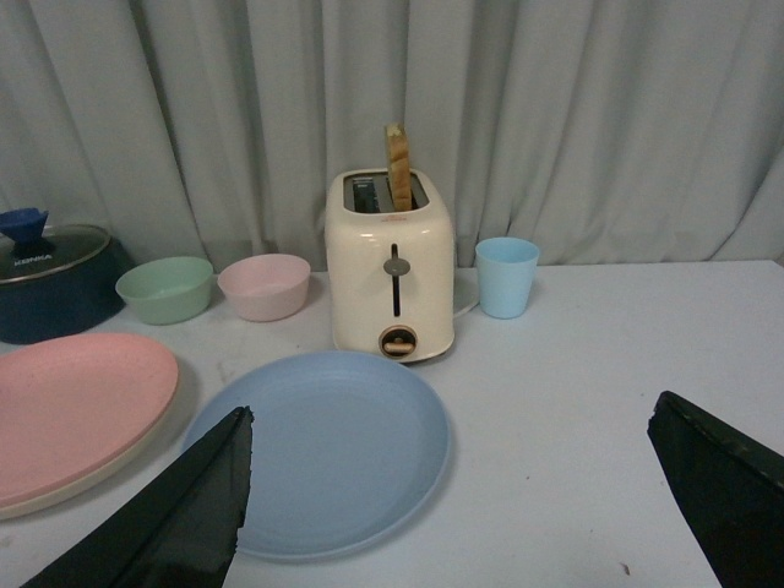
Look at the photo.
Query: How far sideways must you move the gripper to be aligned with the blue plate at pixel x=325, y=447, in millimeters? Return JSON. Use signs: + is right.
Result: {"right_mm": -68}
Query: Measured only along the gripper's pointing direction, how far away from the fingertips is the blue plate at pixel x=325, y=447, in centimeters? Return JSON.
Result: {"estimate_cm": 23.1}
